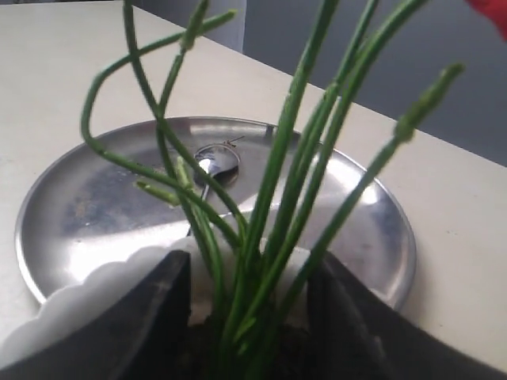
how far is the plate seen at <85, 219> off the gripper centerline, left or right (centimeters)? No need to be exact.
left by 11
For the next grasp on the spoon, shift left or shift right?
left
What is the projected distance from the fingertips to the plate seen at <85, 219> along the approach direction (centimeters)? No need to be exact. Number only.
13
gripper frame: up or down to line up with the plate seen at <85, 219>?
down
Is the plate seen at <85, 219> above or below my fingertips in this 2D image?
above
